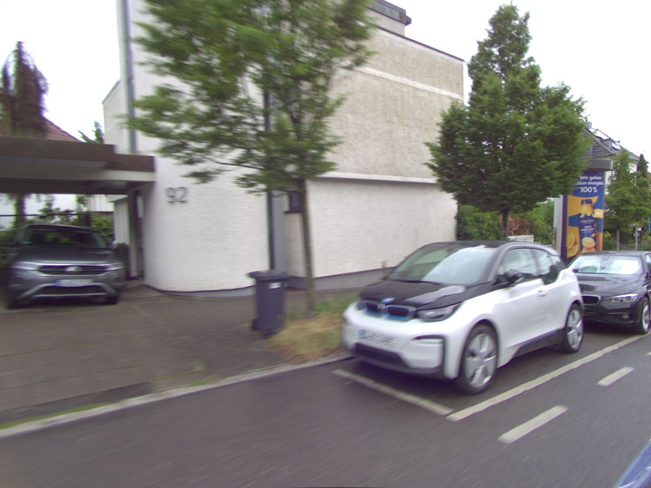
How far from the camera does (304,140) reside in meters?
4.63

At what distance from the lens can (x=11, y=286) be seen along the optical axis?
693 cm

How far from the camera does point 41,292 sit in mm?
6980

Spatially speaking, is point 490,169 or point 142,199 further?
point 142,199

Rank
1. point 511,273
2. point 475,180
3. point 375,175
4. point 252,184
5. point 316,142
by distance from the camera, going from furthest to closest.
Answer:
point 375,175 → point 475,180 → point 252,184 → point 316,142 → point 511,273

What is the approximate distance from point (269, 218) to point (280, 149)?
20.6ft

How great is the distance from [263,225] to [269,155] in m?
4.85

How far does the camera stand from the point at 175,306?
782 cm

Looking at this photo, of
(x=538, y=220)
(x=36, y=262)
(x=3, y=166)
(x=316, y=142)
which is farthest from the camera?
(x=538, y=220)

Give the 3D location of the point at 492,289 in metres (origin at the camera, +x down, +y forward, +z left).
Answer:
(0.48, 4.37, -1.84)

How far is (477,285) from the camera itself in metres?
4.36

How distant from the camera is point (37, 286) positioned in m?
6.92

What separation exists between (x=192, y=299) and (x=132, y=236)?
413 centimetres

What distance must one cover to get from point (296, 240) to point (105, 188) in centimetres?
542

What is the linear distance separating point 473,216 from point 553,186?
5.83m

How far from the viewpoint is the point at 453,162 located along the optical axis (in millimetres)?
10013

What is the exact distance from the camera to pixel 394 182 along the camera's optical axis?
12.3 meters

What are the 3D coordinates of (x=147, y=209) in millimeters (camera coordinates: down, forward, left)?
(-819, 10035, 4349)

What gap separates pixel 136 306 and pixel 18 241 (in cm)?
260

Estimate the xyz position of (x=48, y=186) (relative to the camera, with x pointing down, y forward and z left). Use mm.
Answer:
(-1458, 10760, 7201)

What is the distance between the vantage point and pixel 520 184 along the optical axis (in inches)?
341

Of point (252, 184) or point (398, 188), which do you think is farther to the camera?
point (398, 188)
